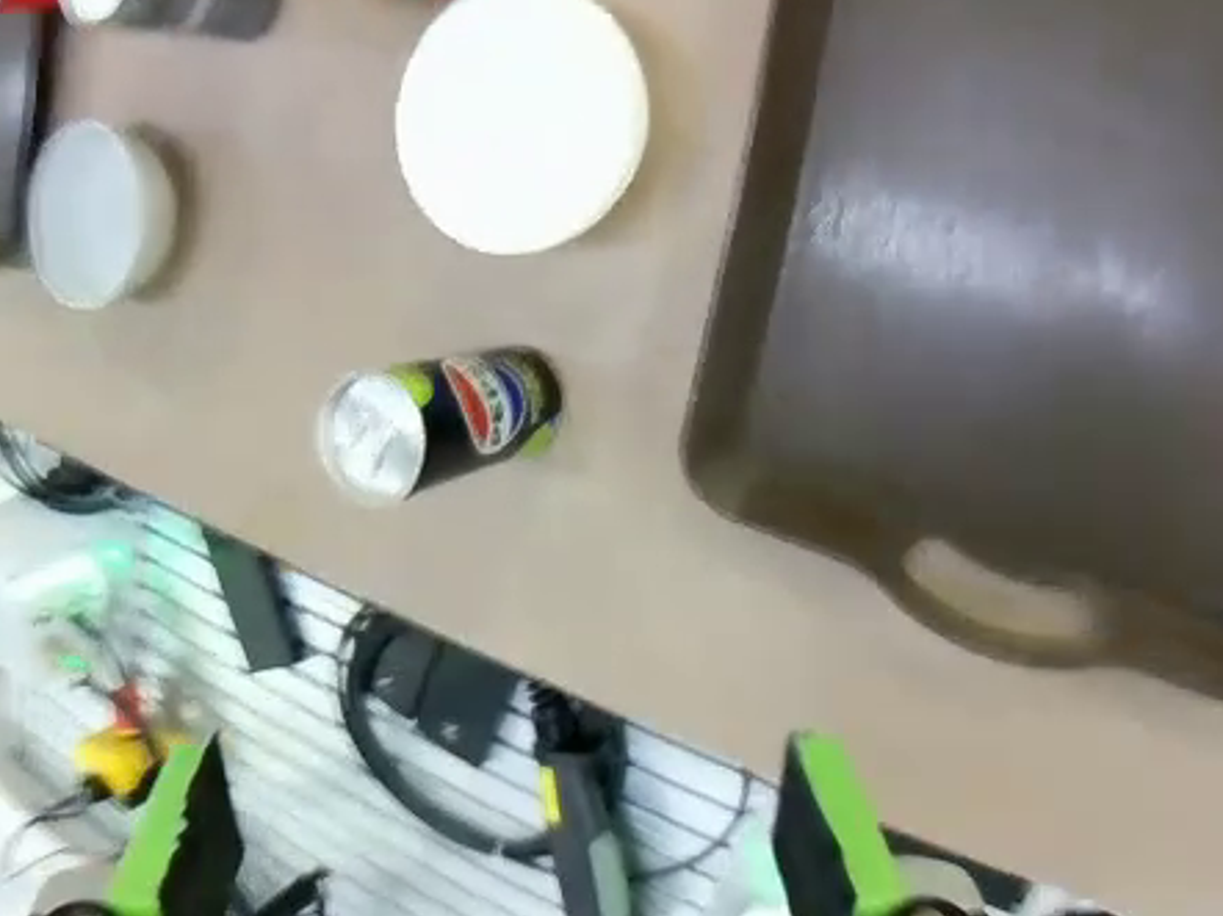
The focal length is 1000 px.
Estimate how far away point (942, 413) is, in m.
0.374
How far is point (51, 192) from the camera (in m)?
0.568
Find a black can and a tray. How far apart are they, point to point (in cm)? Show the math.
Black can: at (427, 422), depth ≈ 37.5 cm
Tray: at (1036, 347), depth ≈ 34.8 cm
Offset in the image plane ≈ 23.7 cm
Depth offset = 37.5 − 34.8 = 2.7 cm
Distance = √(offset in the image plane² + depth offset²) = √(23.7² + 2.7²) = 23.9 cm
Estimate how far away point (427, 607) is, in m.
0.534
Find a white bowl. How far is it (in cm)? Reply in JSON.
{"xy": [100, 208], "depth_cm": 55.2}
